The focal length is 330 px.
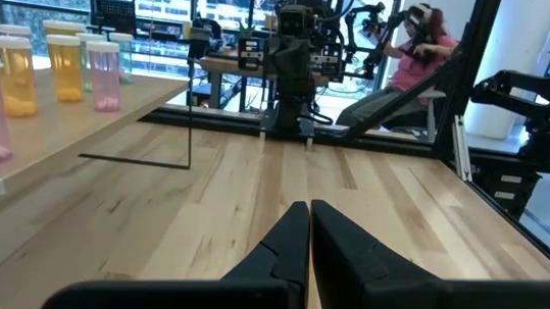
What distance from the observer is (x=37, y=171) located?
20.3 centimetres

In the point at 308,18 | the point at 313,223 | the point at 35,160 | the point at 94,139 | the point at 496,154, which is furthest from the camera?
the point at 496,154

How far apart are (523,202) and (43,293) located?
0.934 meters

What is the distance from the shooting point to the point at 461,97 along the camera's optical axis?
2.316 ft

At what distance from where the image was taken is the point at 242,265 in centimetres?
6.5

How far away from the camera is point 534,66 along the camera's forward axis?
365.1 centimetres

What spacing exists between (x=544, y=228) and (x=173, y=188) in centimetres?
276.0

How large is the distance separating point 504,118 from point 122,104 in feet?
15.324

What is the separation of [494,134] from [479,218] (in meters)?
4.265

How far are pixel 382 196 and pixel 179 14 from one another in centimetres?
427.7

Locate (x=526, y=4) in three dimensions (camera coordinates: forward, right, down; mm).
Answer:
(3556, 2734, -1635)

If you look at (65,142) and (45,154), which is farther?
(65,142)

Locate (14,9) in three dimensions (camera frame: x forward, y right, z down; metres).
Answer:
(4.420, -3.481, -1.937)

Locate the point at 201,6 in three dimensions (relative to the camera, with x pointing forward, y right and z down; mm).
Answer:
(4124, -916, -1842)

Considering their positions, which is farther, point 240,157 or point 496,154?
point 496,154

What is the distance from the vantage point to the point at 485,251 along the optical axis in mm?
432

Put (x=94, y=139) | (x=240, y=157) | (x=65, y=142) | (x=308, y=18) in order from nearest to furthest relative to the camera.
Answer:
(x=65, y=142) < (x=94, y=139) < (x=308, y=18) < (x=240, y=157)

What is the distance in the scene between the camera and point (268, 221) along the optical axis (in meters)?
0.440

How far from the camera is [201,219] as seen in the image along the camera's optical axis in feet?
1.400

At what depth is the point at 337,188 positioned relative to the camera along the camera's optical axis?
560 mm

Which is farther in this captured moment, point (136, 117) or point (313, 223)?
point (136, 117)

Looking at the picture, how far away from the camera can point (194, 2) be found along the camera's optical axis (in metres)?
4.108

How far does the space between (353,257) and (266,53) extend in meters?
0.523
